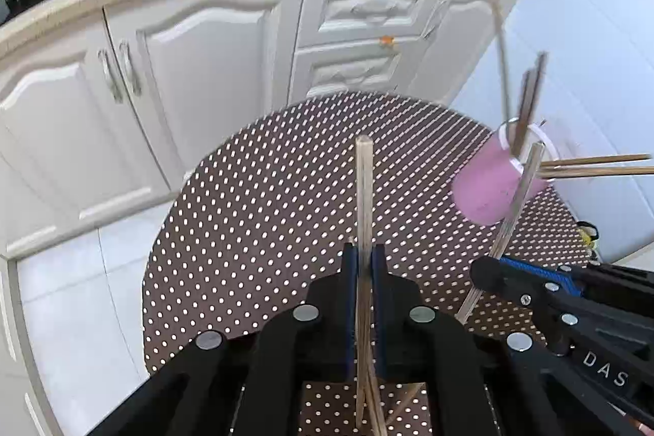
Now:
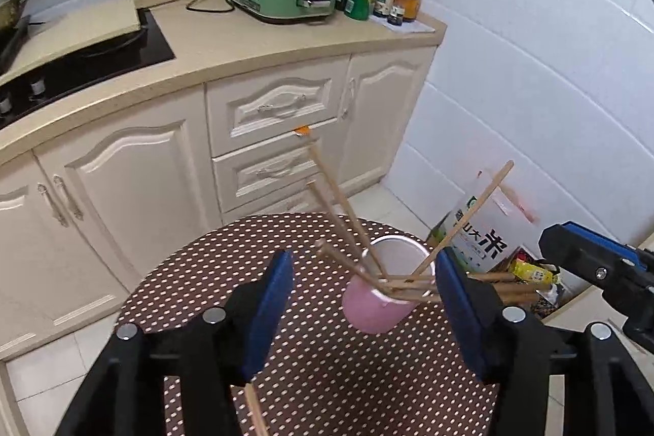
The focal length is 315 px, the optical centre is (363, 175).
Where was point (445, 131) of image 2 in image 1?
[515, 75]
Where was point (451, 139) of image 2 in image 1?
[520, 85]
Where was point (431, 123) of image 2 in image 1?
[502, 65]
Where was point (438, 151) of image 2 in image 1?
[504, 94]
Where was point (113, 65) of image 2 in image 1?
out of view
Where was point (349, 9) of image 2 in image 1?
out of view
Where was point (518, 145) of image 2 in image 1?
[584, 104]
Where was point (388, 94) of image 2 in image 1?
[469, 27]
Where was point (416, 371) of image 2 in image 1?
hidden
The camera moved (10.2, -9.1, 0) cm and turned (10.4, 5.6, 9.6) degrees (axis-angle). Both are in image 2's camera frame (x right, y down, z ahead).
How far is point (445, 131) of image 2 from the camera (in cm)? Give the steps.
Match in image 1: (515, 75)
Lens distortion: too large to triangulate
Depth ~ 114.7 cm
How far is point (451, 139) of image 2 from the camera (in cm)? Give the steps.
Match in image 1: (520, 85)
Lens distortion: too large to triangulate
Depth ~ 114.0 cm
